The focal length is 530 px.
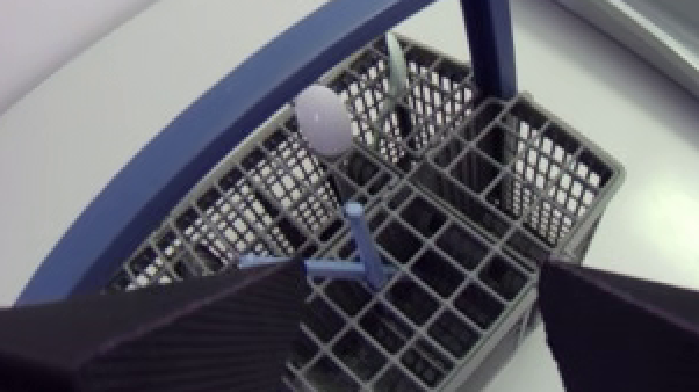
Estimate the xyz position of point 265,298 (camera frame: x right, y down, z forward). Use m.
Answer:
(-0.015, 0.018, 0.092)

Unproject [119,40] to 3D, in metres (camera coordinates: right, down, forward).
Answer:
(-0.262, -0.165, 0.533)

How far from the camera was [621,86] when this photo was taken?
0.36 meters

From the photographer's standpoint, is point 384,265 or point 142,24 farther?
point 142,24

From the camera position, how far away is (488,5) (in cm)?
17.8

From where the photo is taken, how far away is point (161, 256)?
0.23 meters

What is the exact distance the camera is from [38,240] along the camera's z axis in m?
0.41

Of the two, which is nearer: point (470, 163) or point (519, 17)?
point (470, 163)

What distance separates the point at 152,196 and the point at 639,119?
345mm

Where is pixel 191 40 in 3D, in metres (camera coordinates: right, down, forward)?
(-0.163, -0.152, 0.498)

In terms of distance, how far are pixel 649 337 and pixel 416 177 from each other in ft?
0.52

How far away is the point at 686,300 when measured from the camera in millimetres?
65

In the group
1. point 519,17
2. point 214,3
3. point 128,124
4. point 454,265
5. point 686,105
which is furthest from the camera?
point 214,3

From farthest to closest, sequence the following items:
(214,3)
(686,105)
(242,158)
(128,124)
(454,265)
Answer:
(214,3), (128,124), (686,105), (242,158), (454,265)

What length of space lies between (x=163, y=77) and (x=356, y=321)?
374mm

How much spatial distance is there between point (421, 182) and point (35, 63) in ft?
1.72

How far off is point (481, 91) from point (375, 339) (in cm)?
12.0

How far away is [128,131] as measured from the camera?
45.3 cm

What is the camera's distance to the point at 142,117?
0.46 metres

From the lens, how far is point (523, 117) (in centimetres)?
23.0

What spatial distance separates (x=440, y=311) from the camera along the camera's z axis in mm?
190

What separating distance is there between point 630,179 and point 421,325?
216 mm

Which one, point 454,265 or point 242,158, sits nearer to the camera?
point 454,265
